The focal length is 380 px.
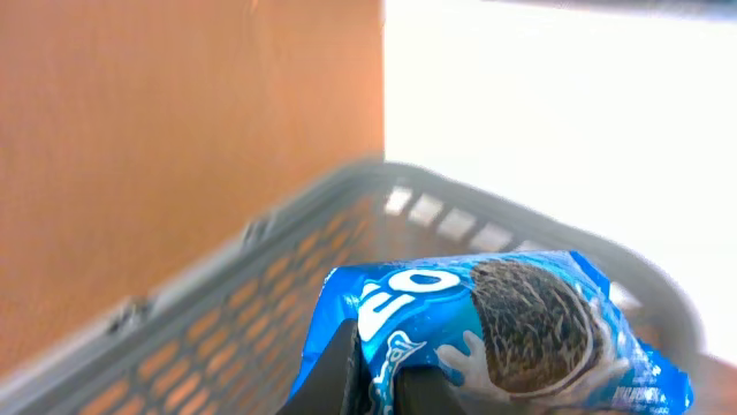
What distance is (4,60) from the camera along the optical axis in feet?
0.783

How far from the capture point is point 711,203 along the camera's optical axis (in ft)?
1.347

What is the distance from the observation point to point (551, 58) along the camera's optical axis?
0.442 meters

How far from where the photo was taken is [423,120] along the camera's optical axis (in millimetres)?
589

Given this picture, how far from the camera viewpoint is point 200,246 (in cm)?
38.8

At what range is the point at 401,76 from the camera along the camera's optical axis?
57.4cm

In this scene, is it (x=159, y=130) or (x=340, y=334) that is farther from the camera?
(x=159, y=130)

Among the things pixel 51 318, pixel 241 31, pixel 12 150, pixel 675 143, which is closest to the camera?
pixel 12 150

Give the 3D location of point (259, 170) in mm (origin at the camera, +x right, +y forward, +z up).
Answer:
(-128, 424, 43)

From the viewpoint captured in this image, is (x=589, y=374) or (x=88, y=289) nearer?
(x=589, y=374)

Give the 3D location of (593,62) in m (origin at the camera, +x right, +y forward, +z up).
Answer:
(0.249, 0.417, 0.164)

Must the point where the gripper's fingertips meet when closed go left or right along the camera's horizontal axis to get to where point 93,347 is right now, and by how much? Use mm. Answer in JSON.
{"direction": "left", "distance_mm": 184}

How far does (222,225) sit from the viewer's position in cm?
40.2

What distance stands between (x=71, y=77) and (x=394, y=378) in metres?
0.324

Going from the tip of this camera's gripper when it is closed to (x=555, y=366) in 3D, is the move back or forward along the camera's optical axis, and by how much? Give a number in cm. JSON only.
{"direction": "back", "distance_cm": 1.7}

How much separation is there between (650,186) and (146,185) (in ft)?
1.774

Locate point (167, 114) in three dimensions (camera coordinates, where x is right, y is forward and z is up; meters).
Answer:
(-0.181, 0.327, 0.083)

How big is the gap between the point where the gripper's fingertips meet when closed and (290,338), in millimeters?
333

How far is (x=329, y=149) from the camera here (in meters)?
0.514

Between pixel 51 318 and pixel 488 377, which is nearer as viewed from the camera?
pixel 488 377

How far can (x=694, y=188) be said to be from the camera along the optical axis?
16.25 inches

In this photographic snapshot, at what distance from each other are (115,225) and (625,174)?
0.546 m

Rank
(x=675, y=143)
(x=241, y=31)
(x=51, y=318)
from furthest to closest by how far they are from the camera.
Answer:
(x=675, y=143) > (x=241, y=31) > (x=51, y=318)

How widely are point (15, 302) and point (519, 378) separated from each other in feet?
1.187

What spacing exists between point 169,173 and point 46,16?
0.454 ft

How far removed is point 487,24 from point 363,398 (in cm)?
49.1

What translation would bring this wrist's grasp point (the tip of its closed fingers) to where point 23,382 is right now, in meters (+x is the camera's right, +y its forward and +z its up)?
(-0.216, 0.136, -0.074)
